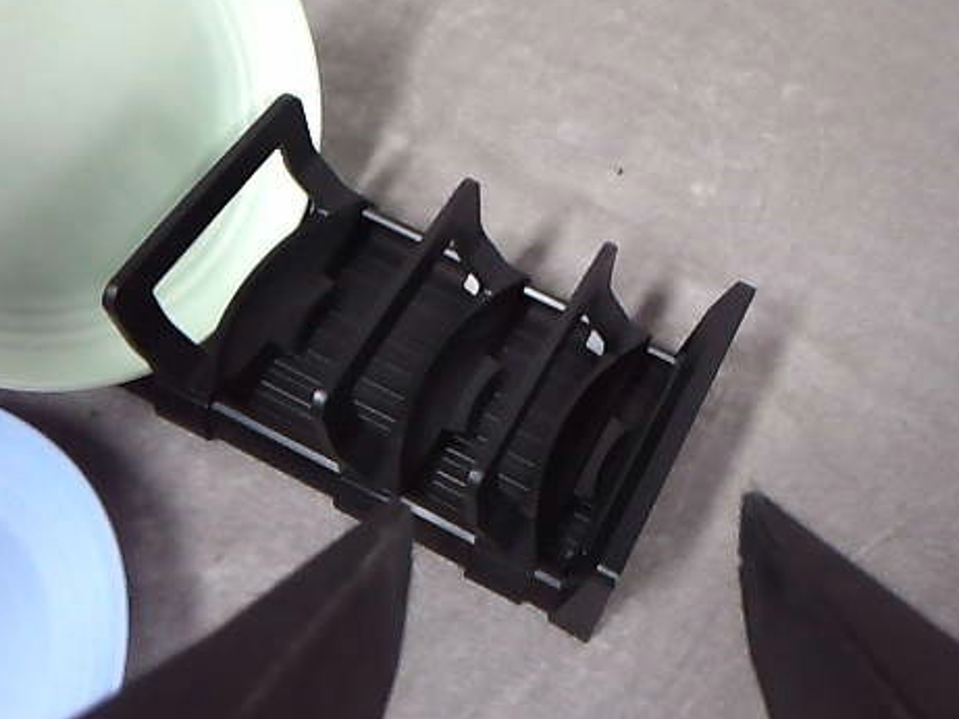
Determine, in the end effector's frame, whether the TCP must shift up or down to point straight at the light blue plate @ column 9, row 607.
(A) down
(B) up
A
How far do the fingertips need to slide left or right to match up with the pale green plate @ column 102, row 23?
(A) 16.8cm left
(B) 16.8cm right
A
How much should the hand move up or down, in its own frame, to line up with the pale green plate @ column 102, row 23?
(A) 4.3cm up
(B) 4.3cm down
A
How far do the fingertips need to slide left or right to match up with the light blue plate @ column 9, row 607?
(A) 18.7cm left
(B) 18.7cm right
A
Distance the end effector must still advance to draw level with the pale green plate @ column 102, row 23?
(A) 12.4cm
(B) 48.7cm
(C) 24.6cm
C
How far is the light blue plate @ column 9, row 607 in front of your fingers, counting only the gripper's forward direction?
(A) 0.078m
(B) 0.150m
B
